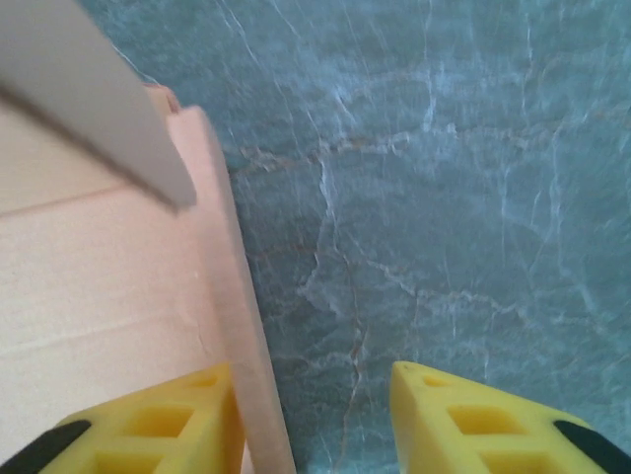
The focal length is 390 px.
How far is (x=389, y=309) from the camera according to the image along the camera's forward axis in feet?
0.37

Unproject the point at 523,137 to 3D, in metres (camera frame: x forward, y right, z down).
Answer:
(0.117, 0.062, -0.029)

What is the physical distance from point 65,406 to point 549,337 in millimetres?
144

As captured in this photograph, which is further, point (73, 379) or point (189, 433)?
point (73, 379)

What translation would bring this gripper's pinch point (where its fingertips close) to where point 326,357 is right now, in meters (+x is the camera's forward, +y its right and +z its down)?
(0.018, 0.002, 0.001)

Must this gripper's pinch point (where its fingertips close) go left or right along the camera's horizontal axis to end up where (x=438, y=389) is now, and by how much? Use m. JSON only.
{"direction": "right", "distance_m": 0.023}

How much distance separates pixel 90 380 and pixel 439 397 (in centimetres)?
9.9

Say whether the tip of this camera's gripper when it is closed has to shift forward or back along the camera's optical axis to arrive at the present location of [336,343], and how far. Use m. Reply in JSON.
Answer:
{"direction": "forward", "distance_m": 0.018}

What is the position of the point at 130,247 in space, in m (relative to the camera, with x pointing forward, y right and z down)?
(0.112, -0.055, 0.004)

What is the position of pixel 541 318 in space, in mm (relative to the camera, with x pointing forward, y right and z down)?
(115, 67, 25)

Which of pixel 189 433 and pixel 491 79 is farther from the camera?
pixel 491 79

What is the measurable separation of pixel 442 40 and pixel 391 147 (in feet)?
0.12

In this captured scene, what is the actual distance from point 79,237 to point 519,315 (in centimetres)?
13.1

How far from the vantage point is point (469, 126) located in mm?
116

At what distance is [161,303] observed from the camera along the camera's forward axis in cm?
11.3

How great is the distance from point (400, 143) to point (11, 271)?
4.68 inches

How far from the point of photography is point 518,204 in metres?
0.12

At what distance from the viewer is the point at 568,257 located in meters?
0.12

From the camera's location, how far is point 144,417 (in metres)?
0.07

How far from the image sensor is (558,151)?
11.7 cm

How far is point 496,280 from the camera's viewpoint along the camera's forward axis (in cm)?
11.4

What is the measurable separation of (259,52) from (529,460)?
0.12 m

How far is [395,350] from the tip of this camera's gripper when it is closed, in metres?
0.03

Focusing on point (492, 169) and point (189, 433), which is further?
point (492, 169)

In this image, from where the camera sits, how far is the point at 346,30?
0.12m
